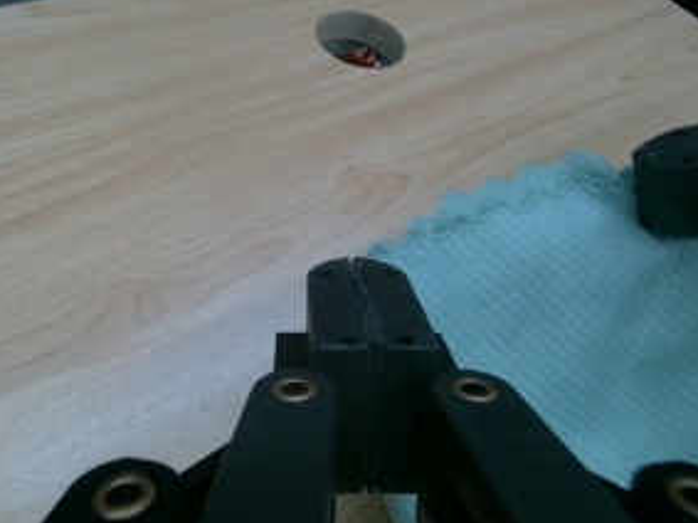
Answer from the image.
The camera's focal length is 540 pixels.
- which farther the spot at pixel (464, 28) or the spot at pixel (297, 247): the spot at pixel (464, 28)
- the cloth at (568, 324) camera depth: 13.0cm
- nearest to cam (the spot at pixel (82, 109)|the spot at pixel (242, 378)): the spot at pixel (242, 378)
- shallower of the spot at pixel (3, 395) and the spot at pixel (270, 509): the spot at pixel (270, 509)
- the cloth at (568, 324) distance from the spot at pixel (82, 109): 20.4cm
- sensor-to-spot at pixel (615, 92) distance: 32.1cm
- the spot at pixel (270, 509) ↔ the spot at pixel (3, 395) distance: 13.8cm
- the spot at pixel (297, 247) to the spot at pixel (242, 378) straight line: 5.8cm
